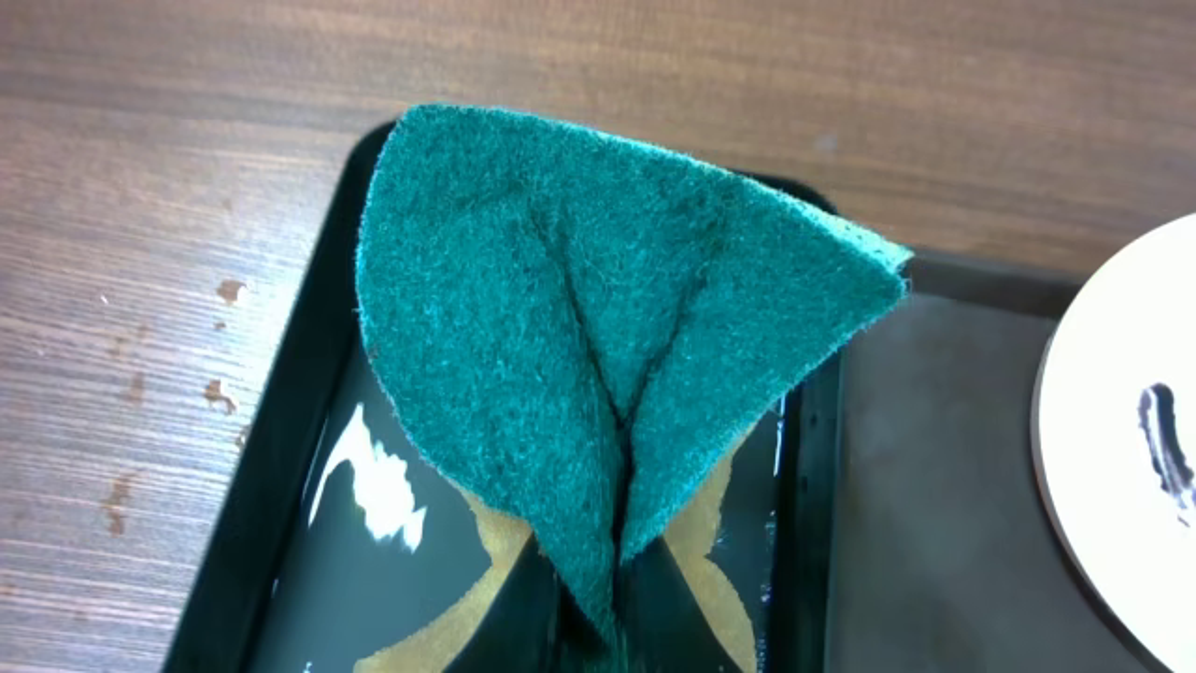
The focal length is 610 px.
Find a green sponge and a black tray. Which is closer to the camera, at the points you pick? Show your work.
Green sponge: at (608, 292), depth ≈ 8.1 cm
Black tray: at (301, 604), depth ≈ 20.9 cm
Depths: 8.1 < 20.9
Answer: green sponge
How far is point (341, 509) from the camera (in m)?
0.220
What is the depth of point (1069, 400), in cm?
22.3
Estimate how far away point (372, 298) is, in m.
0.079
